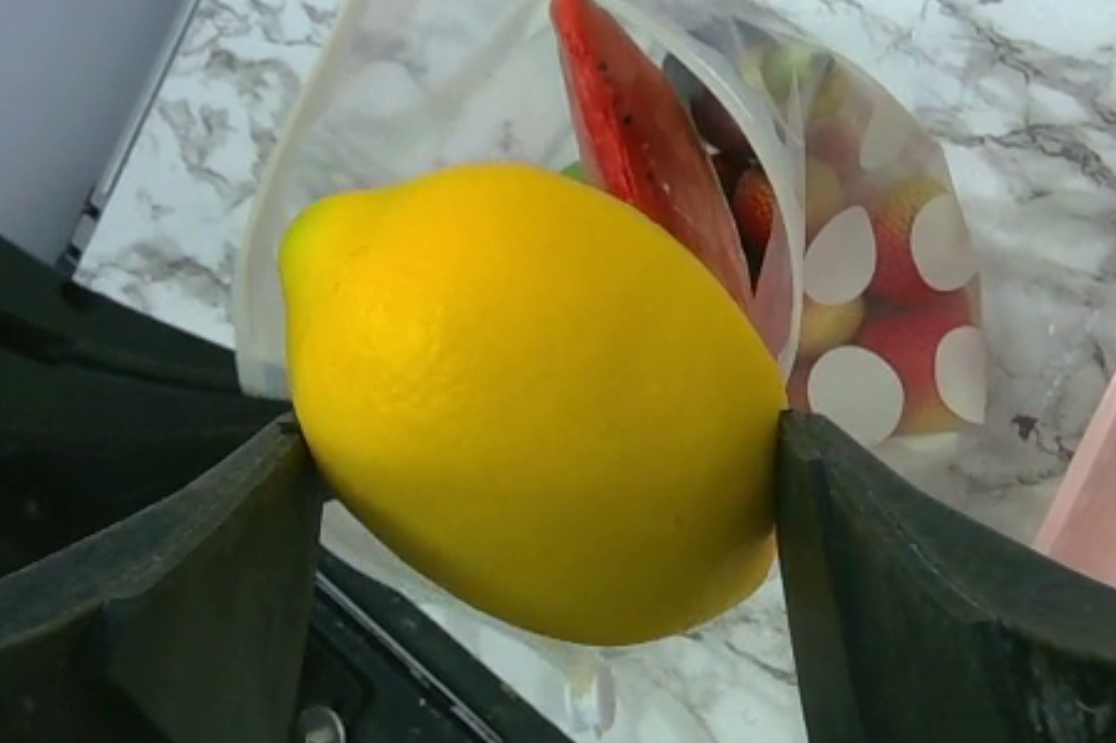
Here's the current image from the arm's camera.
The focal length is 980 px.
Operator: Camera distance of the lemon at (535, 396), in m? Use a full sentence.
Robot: The depth of the lemon at (535, 396) is 0.119 m.
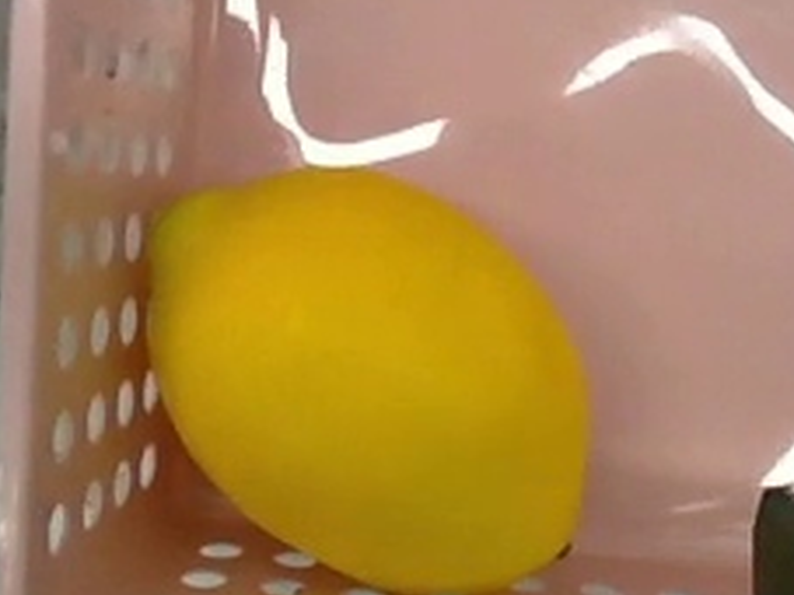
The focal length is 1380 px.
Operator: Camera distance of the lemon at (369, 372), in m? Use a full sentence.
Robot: The depth of the lemon at (369, 372) is 0.217 m.
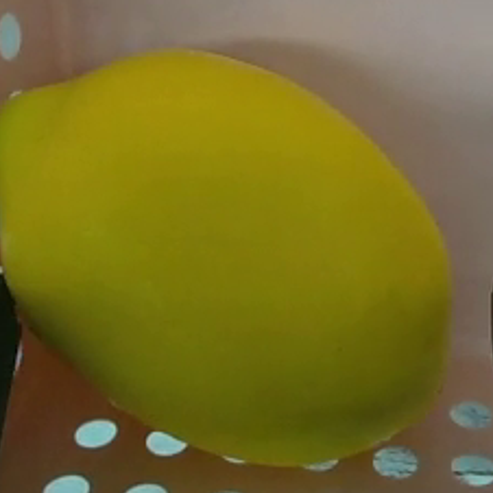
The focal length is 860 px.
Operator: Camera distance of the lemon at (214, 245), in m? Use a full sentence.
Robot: The depth of the lemon at (214, 245) is 0.124 m.
